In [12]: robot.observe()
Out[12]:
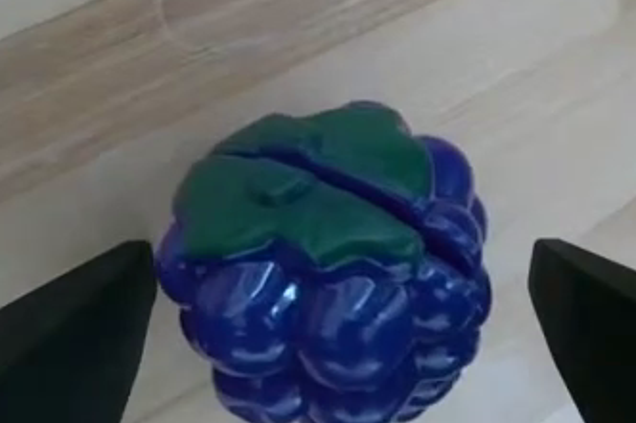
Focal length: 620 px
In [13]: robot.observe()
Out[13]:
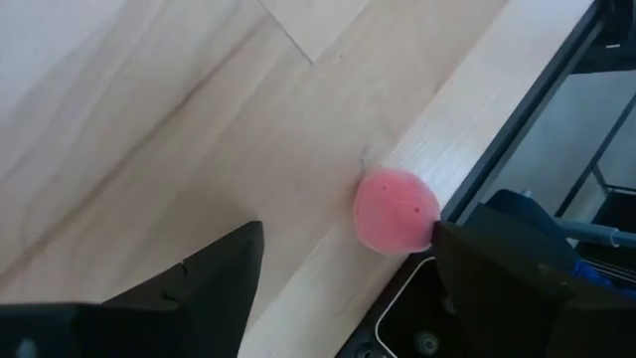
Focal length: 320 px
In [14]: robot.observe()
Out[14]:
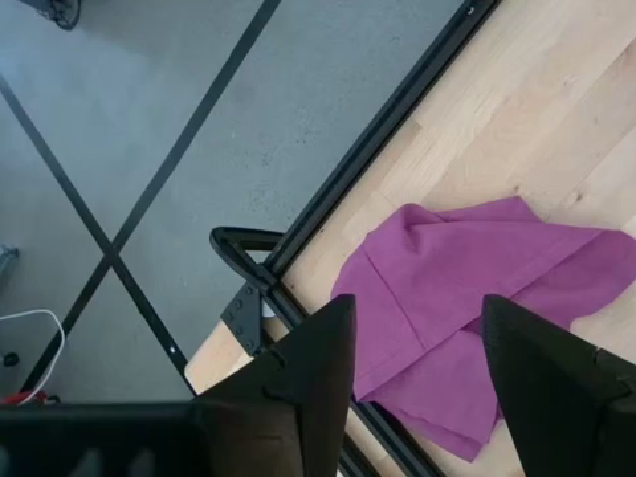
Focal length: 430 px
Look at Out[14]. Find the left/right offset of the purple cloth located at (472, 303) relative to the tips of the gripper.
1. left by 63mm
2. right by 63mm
2. right by 63mm

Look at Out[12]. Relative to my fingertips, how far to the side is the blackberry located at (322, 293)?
left by 6mm

